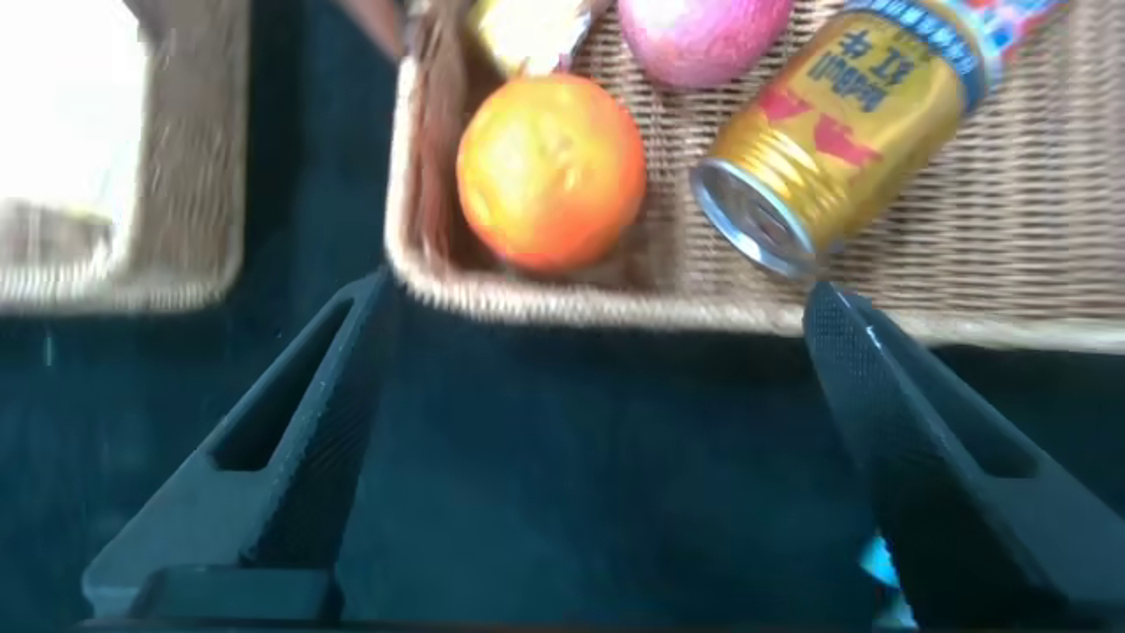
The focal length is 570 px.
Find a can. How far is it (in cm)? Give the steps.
Pixel: (811, 164)
Endpoints: (813, 36), (933, 156)
Apparent size = √((933 − 813)² + (156 − 36)²) = 170 px
Actual size ≈ 5.9 cm
Distance from the camera = focal length × actual size / apparent size = 570 × 5.9 / 170 = 19.8 cm
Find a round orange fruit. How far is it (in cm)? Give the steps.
Pixel: (552, 146)
Endpoints: (482, 240), (618, 104)
Apparent size = √((618 − 482)² + (240 − 104)²) = 192 px
Actual size ≈ 6.6 cm
Distance from the camera = focal length × actual size / apparent size = 570 × 6.6 / 192 = 19.6 cm
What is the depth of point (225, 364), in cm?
26.7
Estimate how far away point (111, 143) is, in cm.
25.1
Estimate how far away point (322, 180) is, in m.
0.27
